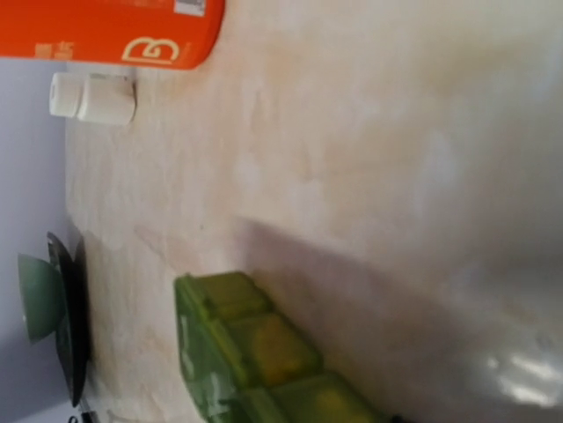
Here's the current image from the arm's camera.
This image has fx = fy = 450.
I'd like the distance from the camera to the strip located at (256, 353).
roughly 10.5 cm
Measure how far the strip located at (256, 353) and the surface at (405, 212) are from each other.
roughly 4.8 cm
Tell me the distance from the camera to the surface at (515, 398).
roughly 7.1 cm
